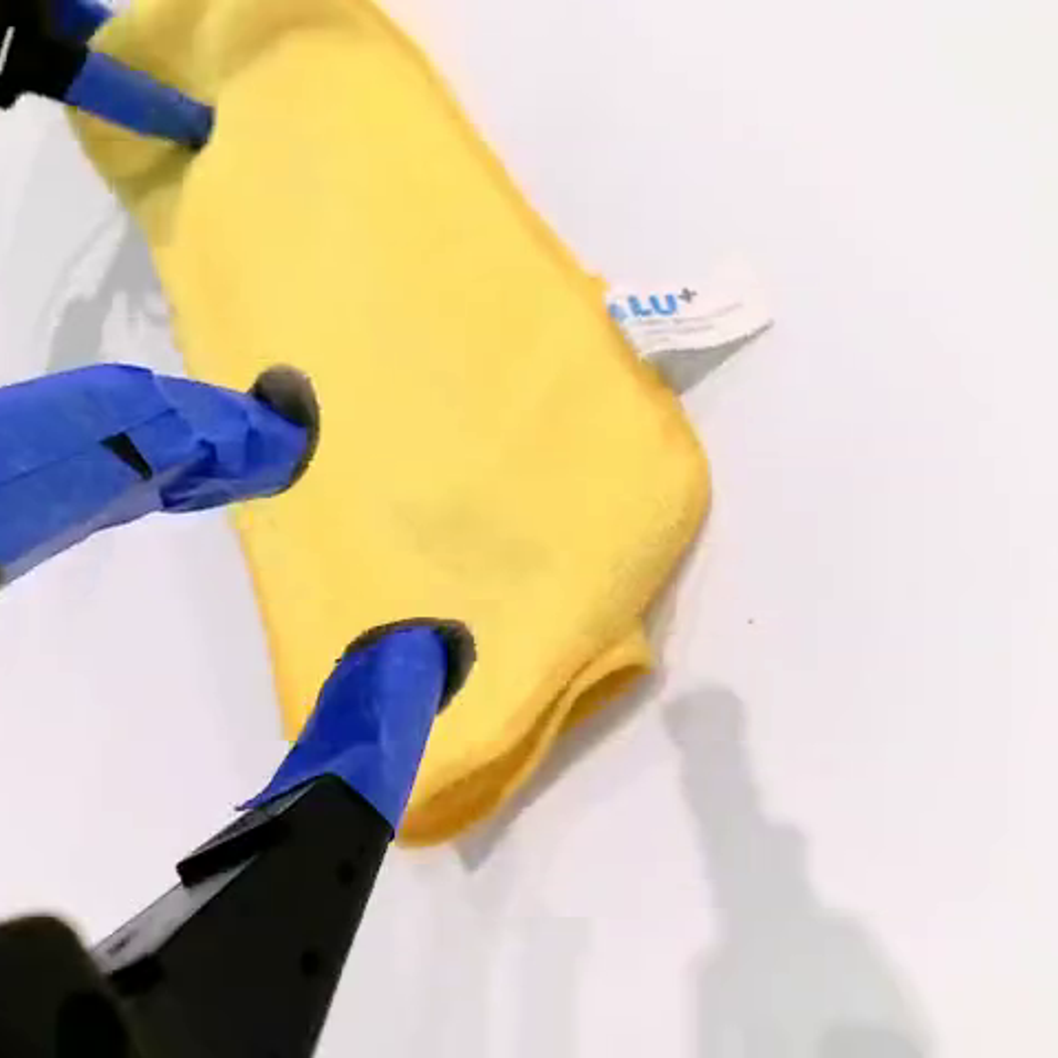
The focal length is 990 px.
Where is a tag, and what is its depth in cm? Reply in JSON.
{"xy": [684, 329], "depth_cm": 24.9}
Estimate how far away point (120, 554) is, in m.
0.39
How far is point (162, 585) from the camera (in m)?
0.37
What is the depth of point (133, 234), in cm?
42.0
